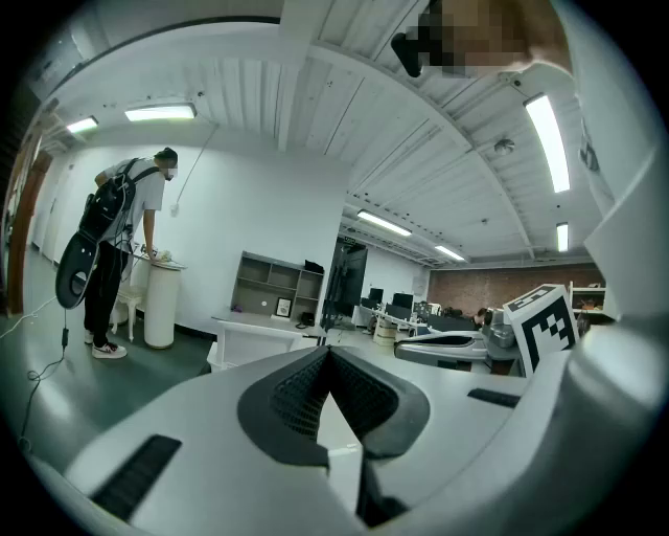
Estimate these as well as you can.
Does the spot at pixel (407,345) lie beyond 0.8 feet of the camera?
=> No.
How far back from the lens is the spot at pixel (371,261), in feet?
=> About 14.4 feet.
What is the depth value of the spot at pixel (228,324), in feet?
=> About 2.2 feet.
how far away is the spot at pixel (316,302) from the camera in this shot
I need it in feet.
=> About 5.6 feet.
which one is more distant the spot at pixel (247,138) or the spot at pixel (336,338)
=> The spot at pixel (336,338).
